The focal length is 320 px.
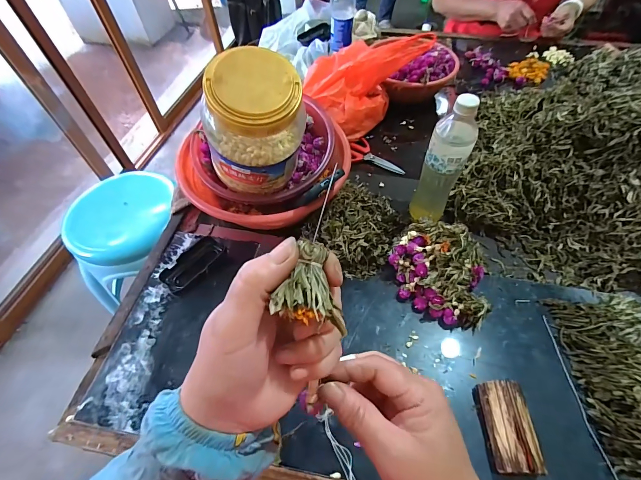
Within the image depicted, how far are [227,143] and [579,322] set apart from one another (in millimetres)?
569

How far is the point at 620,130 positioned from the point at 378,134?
0.422 m

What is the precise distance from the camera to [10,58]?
1095 millimetres

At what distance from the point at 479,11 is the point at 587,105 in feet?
2.290

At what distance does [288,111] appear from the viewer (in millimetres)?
400

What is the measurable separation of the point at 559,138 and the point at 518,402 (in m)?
0.444

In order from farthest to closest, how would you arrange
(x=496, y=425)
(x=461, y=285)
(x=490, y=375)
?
(x=461, y=285), (x=490, y=375), (x=496, y=425)

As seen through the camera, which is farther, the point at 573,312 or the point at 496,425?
the point at 573,312

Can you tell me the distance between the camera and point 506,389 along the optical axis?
1.301 ft

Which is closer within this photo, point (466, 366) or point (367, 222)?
point (466, 366)

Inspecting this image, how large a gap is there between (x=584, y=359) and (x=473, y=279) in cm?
17.1

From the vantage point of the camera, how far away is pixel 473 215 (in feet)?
1.930

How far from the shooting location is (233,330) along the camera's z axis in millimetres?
175

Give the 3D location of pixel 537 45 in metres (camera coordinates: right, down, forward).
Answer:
(0.634, -0.569, 0.951)

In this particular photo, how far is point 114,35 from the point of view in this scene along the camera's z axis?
1.418 meters

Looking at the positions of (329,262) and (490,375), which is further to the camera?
(490,375)

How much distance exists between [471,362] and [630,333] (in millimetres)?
224

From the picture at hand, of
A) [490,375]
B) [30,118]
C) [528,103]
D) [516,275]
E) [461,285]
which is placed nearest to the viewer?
[490,375]

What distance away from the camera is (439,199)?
1.817 feet

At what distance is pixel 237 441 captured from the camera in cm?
20.3

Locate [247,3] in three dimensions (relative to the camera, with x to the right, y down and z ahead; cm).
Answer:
(-48.1, -156.1, 213.6)

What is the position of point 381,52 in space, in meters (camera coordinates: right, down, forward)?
(0.130, -0.395, 0.685)

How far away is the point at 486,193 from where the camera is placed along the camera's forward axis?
0.584m
